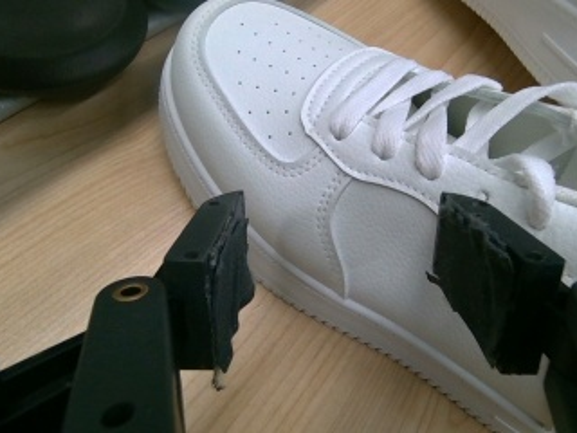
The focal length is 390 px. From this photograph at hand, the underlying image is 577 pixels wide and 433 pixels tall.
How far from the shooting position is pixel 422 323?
120 mm

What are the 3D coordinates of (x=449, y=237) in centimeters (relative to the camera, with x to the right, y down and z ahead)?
(3.8, 0.5, 9.1)

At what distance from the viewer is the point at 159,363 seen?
0.183 feet

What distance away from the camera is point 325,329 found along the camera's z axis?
0.556 ft

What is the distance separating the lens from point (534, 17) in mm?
234

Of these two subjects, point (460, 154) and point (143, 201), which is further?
point (143, 201)

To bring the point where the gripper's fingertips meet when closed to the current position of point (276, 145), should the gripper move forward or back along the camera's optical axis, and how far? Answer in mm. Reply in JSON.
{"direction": "forward", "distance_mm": 29}

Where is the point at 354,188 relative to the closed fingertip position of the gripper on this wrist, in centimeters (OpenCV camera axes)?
(0.8, -1.1, 1.9)

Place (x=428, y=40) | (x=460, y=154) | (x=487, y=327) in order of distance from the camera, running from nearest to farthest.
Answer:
(x=487, y=327) < (x=460, y=154) < (x=428, y=40)

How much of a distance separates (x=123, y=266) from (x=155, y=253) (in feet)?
0.045

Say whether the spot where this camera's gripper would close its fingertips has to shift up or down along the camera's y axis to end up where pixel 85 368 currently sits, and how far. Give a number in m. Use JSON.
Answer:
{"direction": "down", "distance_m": 0.019}

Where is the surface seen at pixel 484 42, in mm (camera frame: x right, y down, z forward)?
(144, -128, 280)

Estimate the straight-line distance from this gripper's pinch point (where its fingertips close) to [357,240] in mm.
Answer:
25

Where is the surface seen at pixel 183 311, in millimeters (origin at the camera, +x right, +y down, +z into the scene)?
(-20, 18, 74)

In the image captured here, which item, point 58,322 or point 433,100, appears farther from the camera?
point 58,322

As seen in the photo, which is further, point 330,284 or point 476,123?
point 330,284

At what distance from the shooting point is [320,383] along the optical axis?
16.0cm

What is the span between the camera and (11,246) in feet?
0.524

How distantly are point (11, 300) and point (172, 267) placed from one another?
0.381ft

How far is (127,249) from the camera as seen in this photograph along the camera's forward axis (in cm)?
16.8

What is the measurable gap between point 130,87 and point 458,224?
0.590 feet

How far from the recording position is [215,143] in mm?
149

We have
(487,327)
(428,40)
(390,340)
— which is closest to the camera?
(487,327)

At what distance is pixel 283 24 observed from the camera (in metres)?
0.159

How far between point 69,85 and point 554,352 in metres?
0.186

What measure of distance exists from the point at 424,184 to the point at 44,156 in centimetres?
16.3
